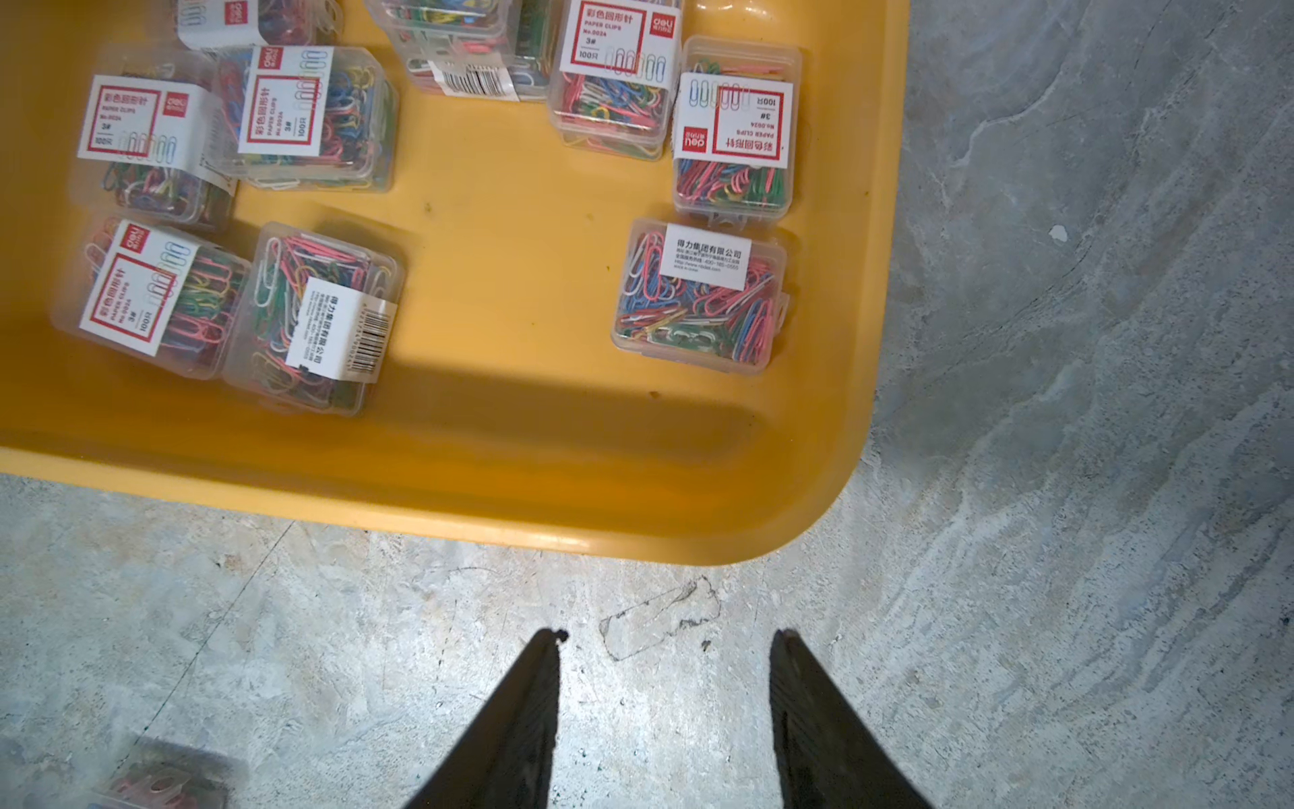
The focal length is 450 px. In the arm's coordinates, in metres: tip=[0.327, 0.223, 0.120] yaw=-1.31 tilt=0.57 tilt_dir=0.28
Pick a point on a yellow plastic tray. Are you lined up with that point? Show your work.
Yellow plastic tray: pixel (528, 436)
Spot straight below the gripper: (662, 545)
Offset right in the picture ≈ -0.063 m
Offset up in the picture ≈ 0.046 m
Picture right, in the arm's axes = (cos(yaw), sin(yaw)) = (cos(-1.31), sin(-1.31)) = (0.258, -0.966)
Picture up, in the arm's axes = (-sin(yaw), cos(yaw)) = (0.966, 0.258)
Move = offset right · picture right + offset up · picture up = -0.063 · (0.258, -0.966) + 0.046 · (0.966, 0.258) = (0.028, 0.073) m
Goal = tip + move = (0.327, 0.223) + (0.028, 0.073) = (0.355, 0.296) m
Length of the move = √(0.028² + 0.073²) = 0.078 m
Lined up (within 0.02 m)? 0.078 ≥ 0.02, so no
